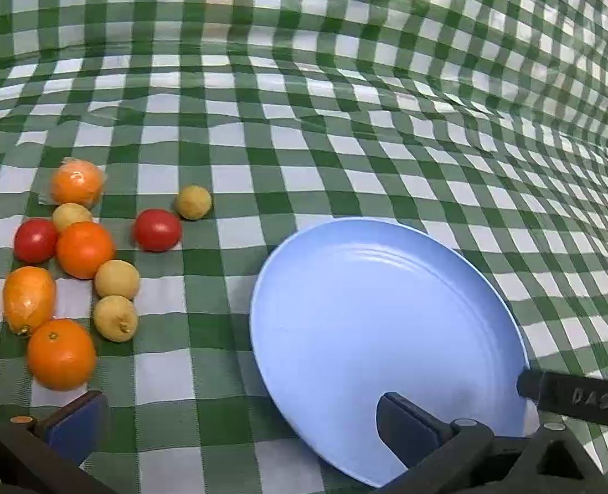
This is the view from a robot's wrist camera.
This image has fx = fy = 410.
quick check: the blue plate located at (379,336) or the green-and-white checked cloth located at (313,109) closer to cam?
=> the blue plate
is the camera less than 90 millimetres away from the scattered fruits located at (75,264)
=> no
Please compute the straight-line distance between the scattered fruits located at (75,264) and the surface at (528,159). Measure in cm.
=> roughly 61.1 centimetres
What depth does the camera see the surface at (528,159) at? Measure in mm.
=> roughly 560 millimetres
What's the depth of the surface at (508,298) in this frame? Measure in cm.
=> roughly 33.9 centimetres
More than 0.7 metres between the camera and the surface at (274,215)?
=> no
